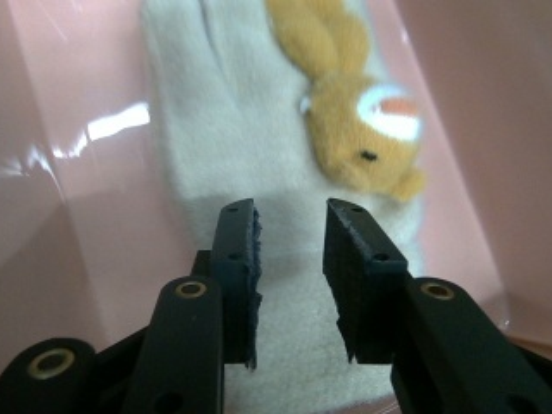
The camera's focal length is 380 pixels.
Give a pixel on the orange plush animal, and its distance along the optical axis in centimetres.
=> (x=363, y=130), 11.5 cm
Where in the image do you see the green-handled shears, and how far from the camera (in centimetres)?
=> not in frame
